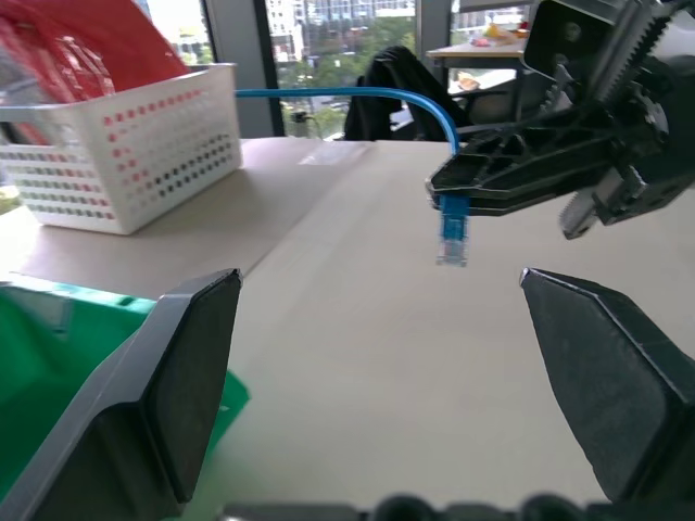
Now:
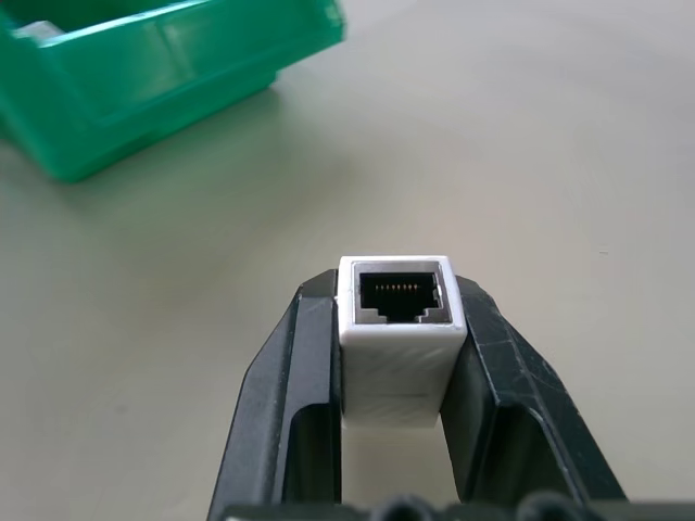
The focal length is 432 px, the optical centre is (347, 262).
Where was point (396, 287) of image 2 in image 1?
out of view
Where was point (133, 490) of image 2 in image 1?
out of view
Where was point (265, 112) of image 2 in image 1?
[220, 461]
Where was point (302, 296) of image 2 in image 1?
on the gripper
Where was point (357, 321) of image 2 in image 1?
out of view
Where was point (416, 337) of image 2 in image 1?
out of view
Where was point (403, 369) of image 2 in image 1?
out of view
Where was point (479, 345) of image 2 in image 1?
on the gripper
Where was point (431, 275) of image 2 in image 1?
out of view
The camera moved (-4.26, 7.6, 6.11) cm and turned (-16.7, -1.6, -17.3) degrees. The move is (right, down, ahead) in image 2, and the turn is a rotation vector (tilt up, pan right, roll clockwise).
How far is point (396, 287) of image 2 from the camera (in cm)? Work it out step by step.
In image 1: out of view, so can't triangulate
Estimated depth ≈ 7.8 cm
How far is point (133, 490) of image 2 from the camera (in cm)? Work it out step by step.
In image 1: out of view, so can't triangulate
Estimated depth ≈ 8.6 cm
